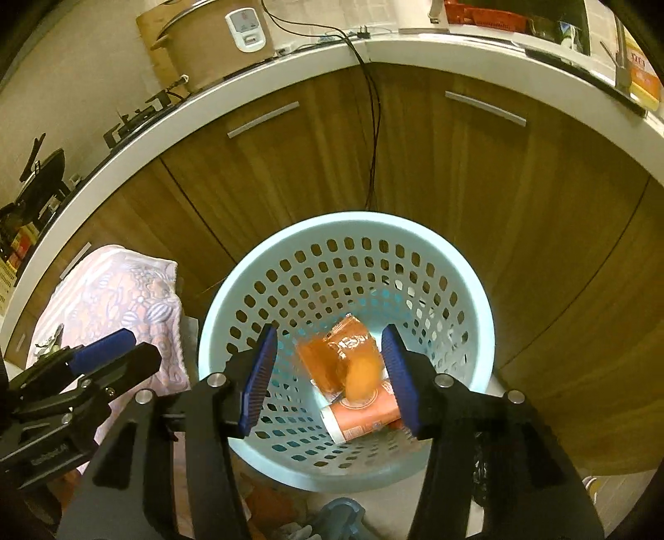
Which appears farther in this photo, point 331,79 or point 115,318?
point 331,79

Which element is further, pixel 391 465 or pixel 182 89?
pixel 182 89

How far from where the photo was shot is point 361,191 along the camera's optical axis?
2.024 ft

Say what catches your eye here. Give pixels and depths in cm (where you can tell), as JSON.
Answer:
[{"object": "crumpled orange wrapper", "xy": [334, 353]}, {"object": "light blue perforated basket", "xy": [345, 220], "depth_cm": 27.7}, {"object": "pink floral cloth", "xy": [116, 299], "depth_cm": 23.1}, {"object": "black cable", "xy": [374, 125]}, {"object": "orange paper cup", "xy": [361, 420], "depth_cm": 24.5}]

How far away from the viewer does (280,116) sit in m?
0.406

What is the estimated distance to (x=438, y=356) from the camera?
0.919ft

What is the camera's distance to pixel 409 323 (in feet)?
1.185

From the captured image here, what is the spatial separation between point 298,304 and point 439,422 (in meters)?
0.300

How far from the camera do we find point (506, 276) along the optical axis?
1.339 ft

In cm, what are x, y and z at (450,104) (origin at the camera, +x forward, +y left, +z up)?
(31.1, -18.9, 26.4)

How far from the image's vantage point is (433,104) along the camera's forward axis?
0.341 metres

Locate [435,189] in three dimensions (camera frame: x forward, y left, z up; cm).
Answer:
(48.7, -21.8, 17.0)

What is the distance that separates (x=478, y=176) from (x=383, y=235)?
0.240m

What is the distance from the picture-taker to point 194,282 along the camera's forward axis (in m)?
0.556

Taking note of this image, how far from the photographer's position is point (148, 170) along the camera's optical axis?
0.344 m

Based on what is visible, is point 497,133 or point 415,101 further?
point 415,101

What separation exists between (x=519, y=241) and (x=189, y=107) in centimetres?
58.8

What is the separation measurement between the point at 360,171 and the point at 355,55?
0.917 feet
